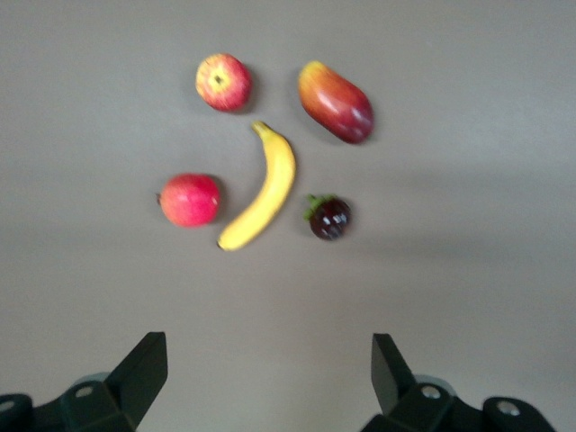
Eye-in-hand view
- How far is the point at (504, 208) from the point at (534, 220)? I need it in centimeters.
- around 5 cm
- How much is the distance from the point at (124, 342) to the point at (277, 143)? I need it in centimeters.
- around 42 cm
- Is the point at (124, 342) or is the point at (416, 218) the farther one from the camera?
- the point at (124, 342)
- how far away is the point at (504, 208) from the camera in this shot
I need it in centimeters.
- around 50 cm
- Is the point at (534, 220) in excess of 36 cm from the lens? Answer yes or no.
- yes
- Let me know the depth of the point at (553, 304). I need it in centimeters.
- around 52 cm
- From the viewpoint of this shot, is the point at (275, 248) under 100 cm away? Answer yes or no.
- yes
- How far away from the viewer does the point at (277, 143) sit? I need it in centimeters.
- around 48 cm
